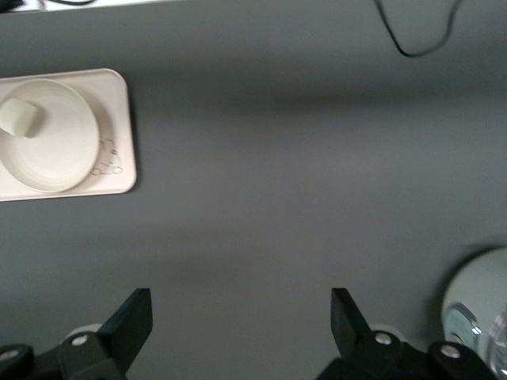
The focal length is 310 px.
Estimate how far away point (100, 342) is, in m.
0.105
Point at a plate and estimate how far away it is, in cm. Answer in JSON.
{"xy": [55, 150], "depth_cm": 56.3}
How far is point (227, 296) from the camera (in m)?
0.580
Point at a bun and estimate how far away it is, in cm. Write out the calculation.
Location: (20, 119)
Edge pixels: (8, 132), (25, 100)
Size in the image = √((25 - 8)² + (132 - 100)²) = 36 px
Real size ≈ 6.4 cm
Distance from the camera = focal length · real size / size in the image = 310 · 6.4 / 36 = 55.1 cm
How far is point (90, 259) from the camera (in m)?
0.588
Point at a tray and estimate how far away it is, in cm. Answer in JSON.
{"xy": [120, 170], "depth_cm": 56.1}
